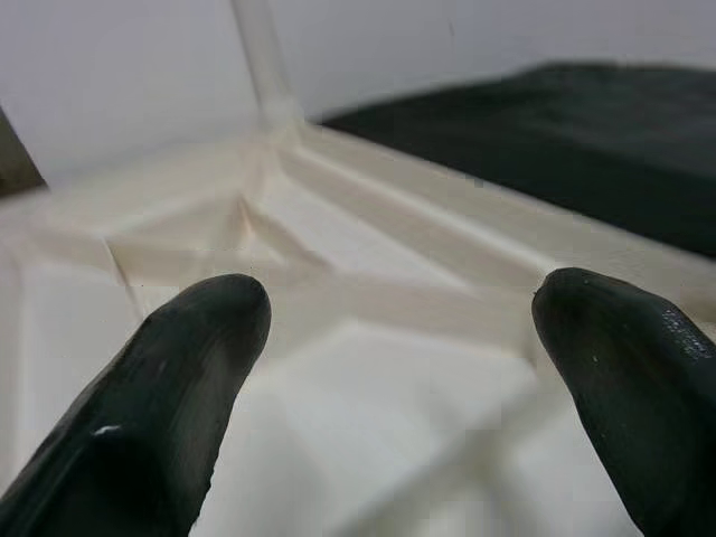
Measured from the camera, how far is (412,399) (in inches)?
6.93

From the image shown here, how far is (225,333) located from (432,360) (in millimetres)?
131

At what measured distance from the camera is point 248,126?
487 millimetres

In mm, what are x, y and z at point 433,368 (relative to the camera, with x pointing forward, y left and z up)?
(190, -29, -43)

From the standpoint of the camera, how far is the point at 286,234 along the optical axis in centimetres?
31.4

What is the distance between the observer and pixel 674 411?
0.200 feet

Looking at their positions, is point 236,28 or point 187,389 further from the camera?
point 236,28

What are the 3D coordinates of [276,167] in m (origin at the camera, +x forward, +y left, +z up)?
(0.424, 0.081, 0.093)

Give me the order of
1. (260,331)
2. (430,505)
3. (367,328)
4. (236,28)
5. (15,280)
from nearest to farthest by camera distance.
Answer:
(260,331)
(430,505)
(367,328)
(15,280)
(236,28)

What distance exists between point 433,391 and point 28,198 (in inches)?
14.98

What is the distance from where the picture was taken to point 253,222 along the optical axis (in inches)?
13.26

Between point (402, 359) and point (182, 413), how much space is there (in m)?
0.143

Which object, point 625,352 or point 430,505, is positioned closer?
point 625,352

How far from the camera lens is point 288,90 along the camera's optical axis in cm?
48.2

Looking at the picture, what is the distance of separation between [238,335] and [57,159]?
451 mm

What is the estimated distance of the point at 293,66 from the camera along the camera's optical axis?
0.486 metres

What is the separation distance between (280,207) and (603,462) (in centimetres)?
30.7

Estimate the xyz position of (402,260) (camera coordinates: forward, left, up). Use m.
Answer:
(0.264, -0.022, 0.004)

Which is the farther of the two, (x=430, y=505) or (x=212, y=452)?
(x=430, y=505)

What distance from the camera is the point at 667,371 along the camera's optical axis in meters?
0.062

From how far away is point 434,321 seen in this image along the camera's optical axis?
0.214 meters

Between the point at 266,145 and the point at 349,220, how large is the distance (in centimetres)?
17.7

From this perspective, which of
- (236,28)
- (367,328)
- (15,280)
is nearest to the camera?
(367,328)
